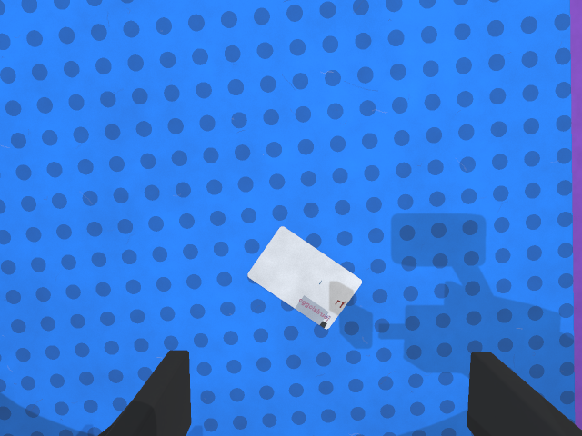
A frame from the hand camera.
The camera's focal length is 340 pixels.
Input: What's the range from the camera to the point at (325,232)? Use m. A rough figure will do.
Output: From the lens, the point at (325,232) is about 0.29 m away.
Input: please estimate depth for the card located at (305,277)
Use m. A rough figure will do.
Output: From where the picture was taken, the card located at (305,277) is about 0.29 m away.
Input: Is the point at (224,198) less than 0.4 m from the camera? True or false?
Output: true
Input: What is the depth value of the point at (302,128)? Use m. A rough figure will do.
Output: The camera is separated from the point at (302,128) by 0.28 m.
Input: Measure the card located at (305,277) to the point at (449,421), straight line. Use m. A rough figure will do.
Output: The card located at (305,277) and the point at (449,421) sit about 0.19 m from each other.
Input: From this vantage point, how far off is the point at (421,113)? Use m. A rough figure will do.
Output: The camera's distance to the point at (421,113) comes out to 0.28 m.
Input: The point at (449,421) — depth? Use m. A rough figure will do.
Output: By my estimate, the point at (449,421) is 0.31 m from the camera.
